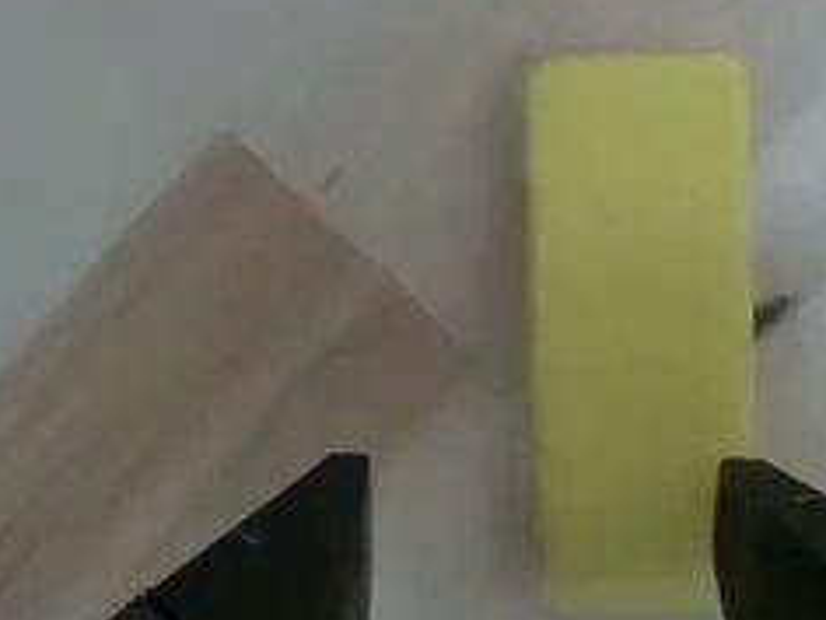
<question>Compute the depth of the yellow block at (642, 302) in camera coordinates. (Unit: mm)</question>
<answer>110 mm</answer>
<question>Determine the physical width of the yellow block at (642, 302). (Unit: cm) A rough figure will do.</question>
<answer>2 cm</answer>
